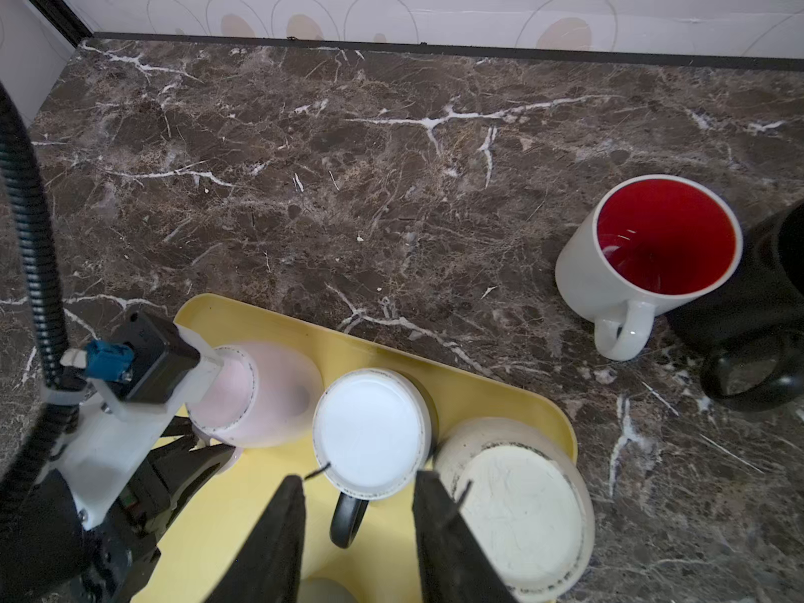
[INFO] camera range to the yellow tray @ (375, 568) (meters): 0.265
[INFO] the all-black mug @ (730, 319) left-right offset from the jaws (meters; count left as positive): -0.252
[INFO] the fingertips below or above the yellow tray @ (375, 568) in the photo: above
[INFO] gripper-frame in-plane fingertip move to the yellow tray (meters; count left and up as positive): -0.014, -0.209
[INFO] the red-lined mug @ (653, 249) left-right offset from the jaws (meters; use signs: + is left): -0.247
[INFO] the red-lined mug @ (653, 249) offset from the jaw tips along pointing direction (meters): 0.203
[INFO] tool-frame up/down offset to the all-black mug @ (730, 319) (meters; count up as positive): -0.026
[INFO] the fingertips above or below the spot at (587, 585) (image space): above
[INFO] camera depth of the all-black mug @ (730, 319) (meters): 0.227
